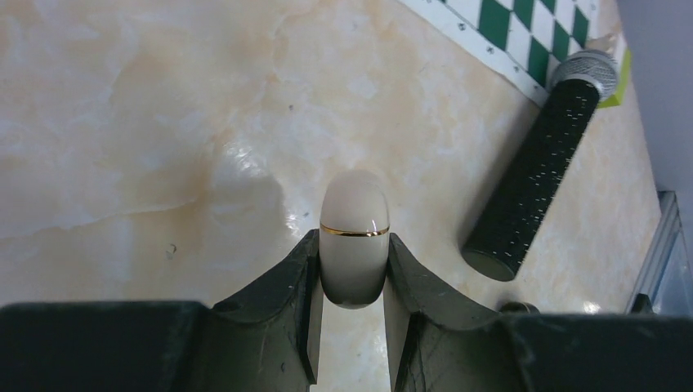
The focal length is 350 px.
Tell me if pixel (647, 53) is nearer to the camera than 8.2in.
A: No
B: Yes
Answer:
A: No
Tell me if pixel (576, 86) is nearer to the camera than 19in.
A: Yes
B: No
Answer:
A: Yes
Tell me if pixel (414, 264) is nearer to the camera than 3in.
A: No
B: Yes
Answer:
A: No
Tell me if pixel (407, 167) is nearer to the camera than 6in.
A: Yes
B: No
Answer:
B: No
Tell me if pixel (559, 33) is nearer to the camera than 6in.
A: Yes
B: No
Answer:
B: No
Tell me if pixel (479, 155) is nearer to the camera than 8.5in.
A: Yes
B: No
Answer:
B: No
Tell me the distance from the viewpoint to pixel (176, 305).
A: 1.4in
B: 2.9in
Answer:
A: 1.4in
